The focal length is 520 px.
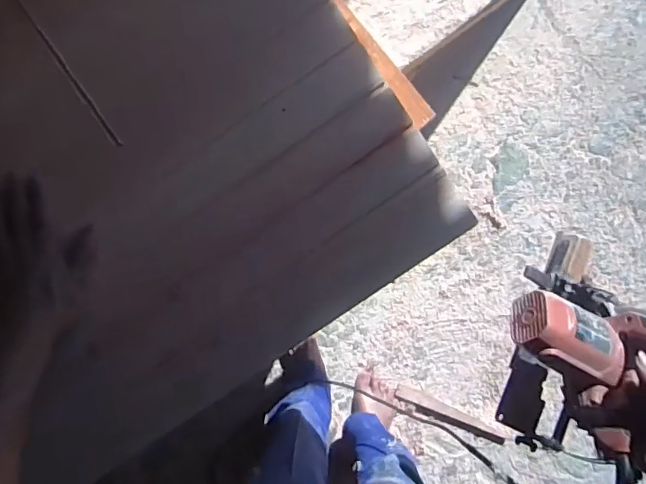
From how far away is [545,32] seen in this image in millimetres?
1263

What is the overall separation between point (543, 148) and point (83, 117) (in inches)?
42.77

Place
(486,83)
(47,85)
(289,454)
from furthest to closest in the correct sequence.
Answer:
(486,83) → (289,454) → (47,85)

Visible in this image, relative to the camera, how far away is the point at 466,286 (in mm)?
1300

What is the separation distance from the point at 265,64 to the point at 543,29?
3.225 feet

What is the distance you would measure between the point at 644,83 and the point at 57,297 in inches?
53.77

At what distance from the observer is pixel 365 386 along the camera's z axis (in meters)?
1.295

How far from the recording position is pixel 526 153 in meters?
1.281

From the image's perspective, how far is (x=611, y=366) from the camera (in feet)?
2.085

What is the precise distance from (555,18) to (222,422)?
4.266 ft

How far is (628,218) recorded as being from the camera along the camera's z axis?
1286mm

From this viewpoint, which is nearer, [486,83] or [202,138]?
[202,138]

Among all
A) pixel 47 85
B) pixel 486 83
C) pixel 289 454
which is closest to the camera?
pixel 47 85

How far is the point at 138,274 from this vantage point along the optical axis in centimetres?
56.9

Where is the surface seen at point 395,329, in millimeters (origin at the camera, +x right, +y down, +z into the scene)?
(182, 220, 1301)

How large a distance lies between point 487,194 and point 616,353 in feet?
2.279

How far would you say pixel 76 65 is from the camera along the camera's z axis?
0.549 meters

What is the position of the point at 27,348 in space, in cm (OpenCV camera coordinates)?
(-28.6, 10.3, 50.1)

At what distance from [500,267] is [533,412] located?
589mm

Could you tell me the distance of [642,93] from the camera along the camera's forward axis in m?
1.267

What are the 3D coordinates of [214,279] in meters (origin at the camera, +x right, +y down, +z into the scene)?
(-0.120, 0.041, 0.573)

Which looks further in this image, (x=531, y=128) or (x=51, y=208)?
(x=531, y=128)

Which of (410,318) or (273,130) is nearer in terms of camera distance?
(273,130)
